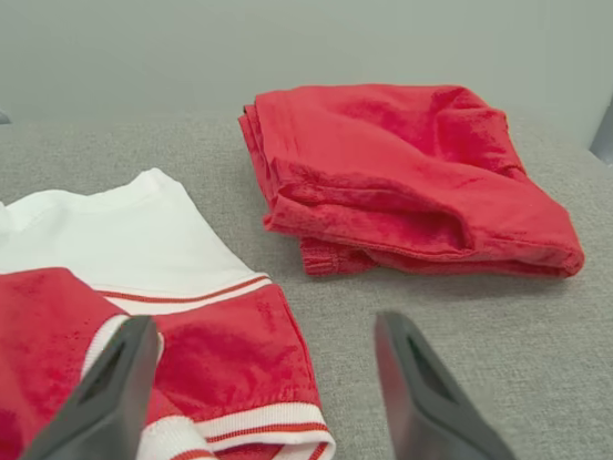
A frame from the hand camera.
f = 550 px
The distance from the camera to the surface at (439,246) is 0.263 m.
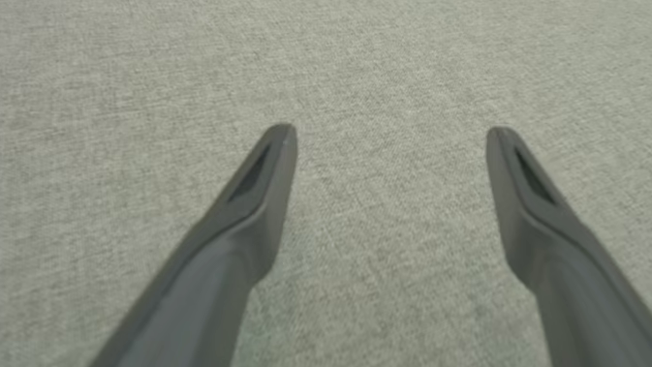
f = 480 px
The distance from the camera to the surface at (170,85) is 0.160 m.
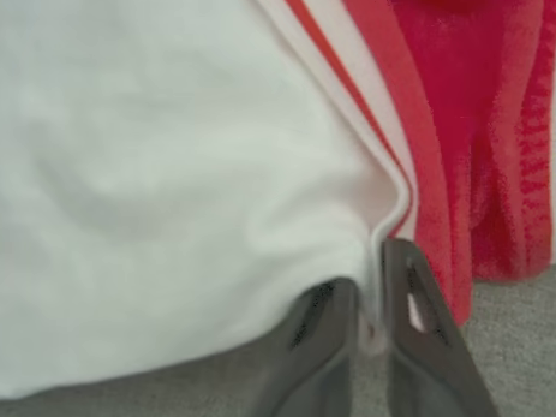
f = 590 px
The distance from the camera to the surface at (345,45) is 0.114 m.
